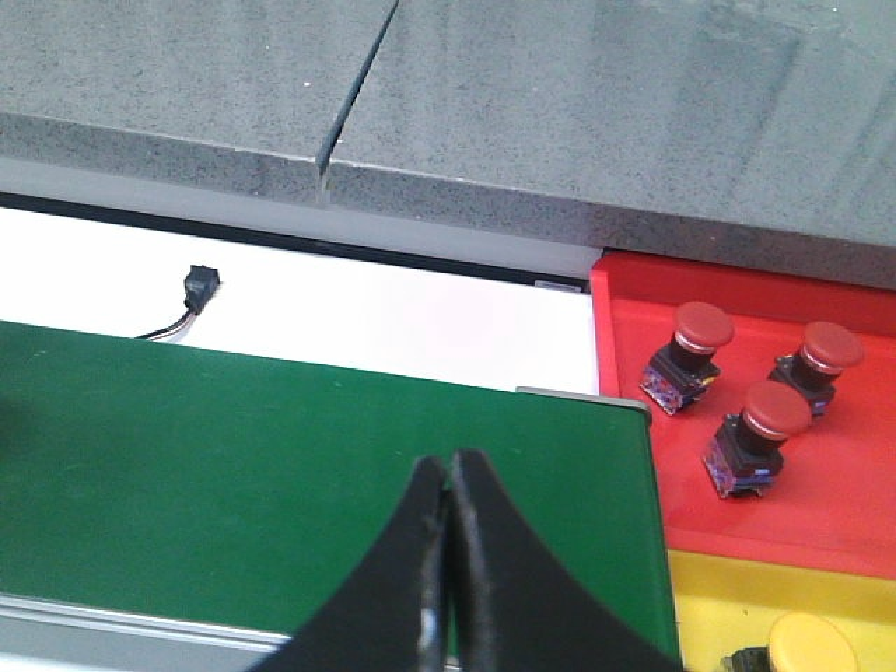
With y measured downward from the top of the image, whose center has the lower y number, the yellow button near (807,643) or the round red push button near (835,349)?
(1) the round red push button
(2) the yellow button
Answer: (1)
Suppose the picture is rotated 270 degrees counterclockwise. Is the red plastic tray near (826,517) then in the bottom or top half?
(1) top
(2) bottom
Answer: (2)
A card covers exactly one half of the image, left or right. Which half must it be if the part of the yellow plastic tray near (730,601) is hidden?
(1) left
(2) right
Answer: (2)
